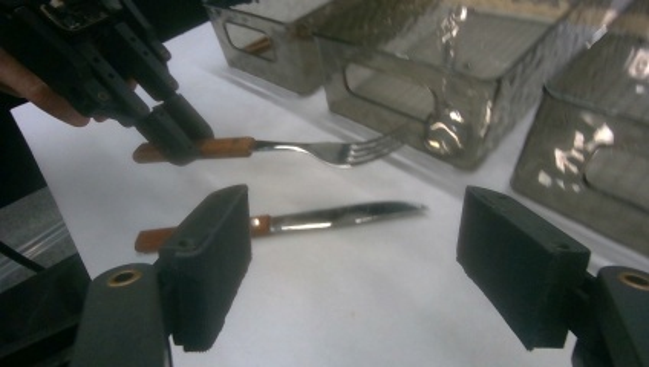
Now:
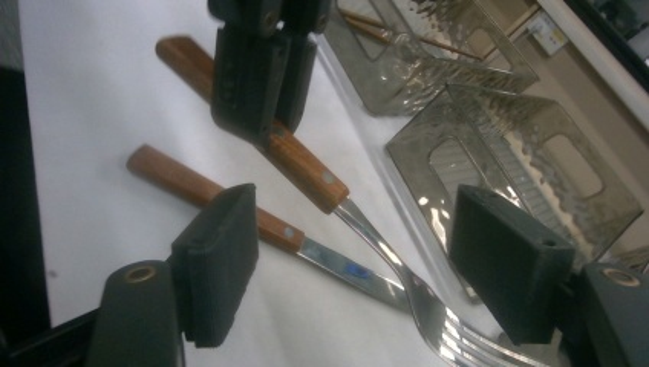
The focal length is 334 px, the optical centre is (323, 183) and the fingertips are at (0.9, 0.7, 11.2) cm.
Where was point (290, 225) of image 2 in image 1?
[255, 217]
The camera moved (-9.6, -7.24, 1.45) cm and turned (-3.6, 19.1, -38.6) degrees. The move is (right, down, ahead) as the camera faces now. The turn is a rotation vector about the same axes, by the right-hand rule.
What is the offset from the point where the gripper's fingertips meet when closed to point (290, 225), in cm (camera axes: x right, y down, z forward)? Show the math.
In image 1: (255, 217)
Lens distortion: small
Corrected for the turn = (255, 217) rotated by (3.6, -19.1, 38.6) degrees = (134, 104)
Parallax in x = 134 - 290 = -156 px
Pixels from centre = 134 - 323 = -189 px
Depth = (focal length * move right - pixels from centre * move ahead) / parallax = (334 * (-9.6) - (-189) * 1.45) / (-156) = (-3206.4 - (-274.05)) / (-156) = -2932.35 / (-156) = 18.8 cm
Right of the camera = (x - centre x) * depth / focal length = (290 - 323) * 18.8 / 334 = -1.9 cm
Down from the camera = (y - centre y) * depth / focal length = (225 - 183) * 18.8 / 334 = 2.4 cm
From the fingertips = (right, down, depth) - fingertips = (-1.9, 2.4, 18.8) - (0.9, 0.7, 11.2) = (-2.8, 1.7, 7.6) cm
Between the fingers? no
